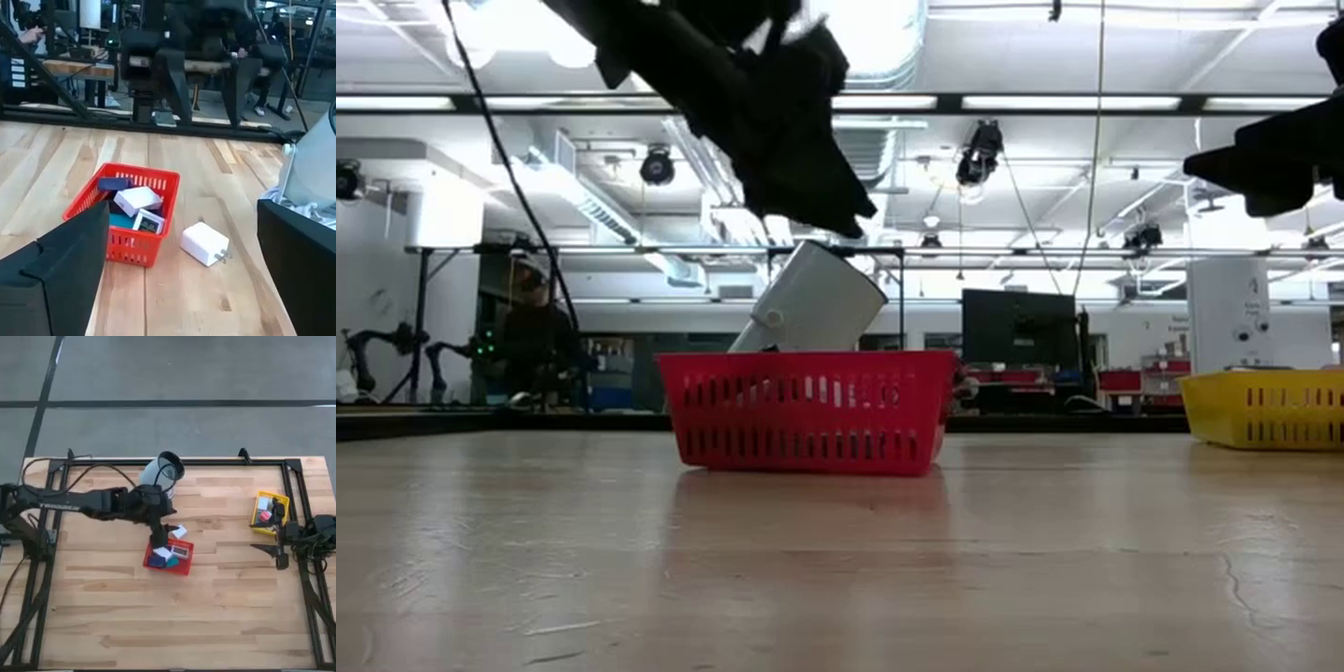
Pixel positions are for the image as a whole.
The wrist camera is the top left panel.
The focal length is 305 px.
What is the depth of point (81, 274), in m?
0.079
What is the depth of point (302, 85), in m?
4.217
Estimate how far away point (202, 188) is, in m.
0.527
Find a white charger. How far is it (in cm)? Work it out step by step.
Location: (204, 244)
Endpoints: (184, 230), (224, 256)
Apparent span = √((224 - 184)² + (256 - 230)²) = 48 px
Physical span ≈ 5.8 cm
Depth = focal length · physical span / apparent span = 305 · 5.8 / 48 = 36.9 cm
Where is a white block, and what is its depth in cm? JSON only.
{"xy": [139, 200], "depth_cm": 38.8}
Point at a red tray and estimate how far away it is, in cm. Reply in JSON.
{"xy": [128, 216], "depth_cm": 38.8}
